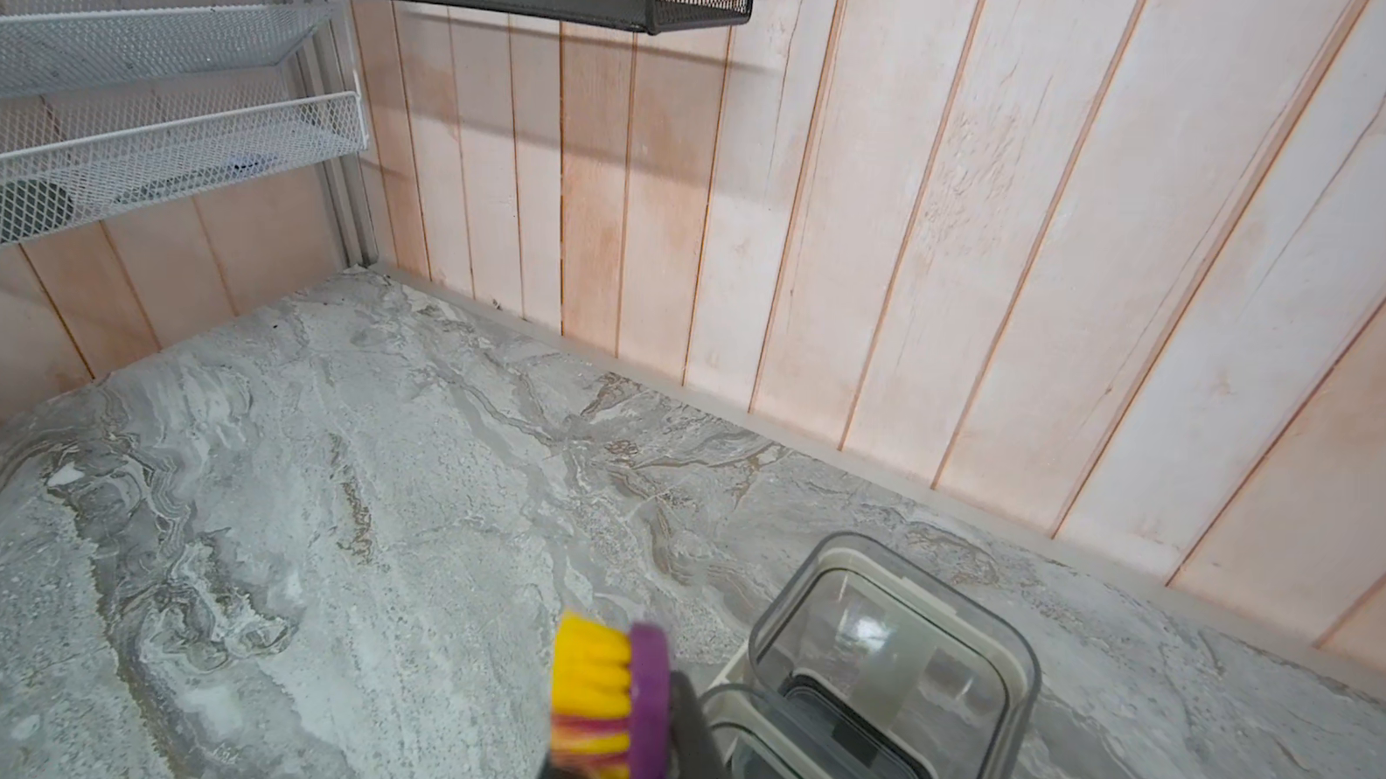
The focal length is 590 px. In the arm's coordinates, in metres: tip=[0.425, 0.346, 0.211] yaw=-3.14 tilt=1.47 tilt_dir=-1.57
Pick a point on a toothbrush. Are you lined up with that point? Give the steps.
Toothbrush: at (648, 730)
Going straight down, the gripper lands at: (640, 710)
Gap right in the picture: about 0.001 m
Gap up in the picture: about -0.011 m
Picture right, in the arm's axes = (cos(yaw), sin(yaw)) = (cos(-3.14), sin(-3.14)) = (-1.000, -0.002)
Picture up, in the arm's axes = (-sin(yaw), cos(yaw)) = (0.002, -1.000)
Move = gap right * picture right + gap up * picture up = 0.001 * (-1.000, -0.002) + (-0.011) * (0.002, -1.000) = (-0.001, 0.011) m
Target = tip + move = (0.425, 0.346) + (-0.001, 0.011) = (0.424, 0.357) m
Length of the move = sqrt((-0.001)^2 + 0.011^2) = 0.011 m
Lined up (within 0.02 m)? 0.011 < 0.02, so yes
